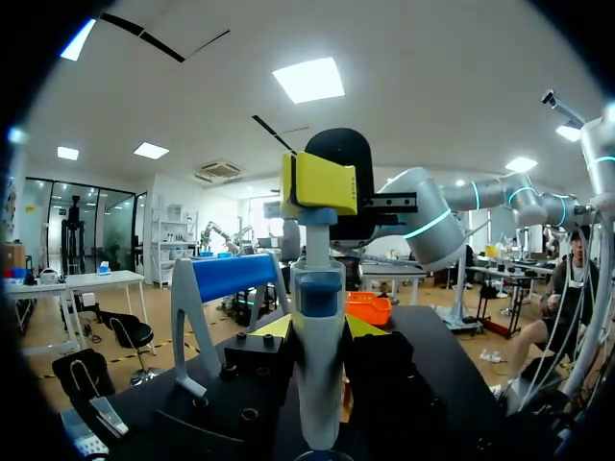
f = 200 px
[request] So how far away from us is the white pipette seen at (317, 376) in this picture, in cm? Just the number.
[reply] 9.0
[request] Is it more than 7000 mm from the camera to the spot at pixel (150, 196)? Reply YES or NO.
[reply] NO.
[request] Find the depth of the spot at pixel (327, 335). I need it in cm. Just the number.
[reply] 8.8
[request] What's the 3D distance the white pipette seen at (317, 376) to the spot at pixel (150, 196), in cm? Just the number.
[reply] 525.5
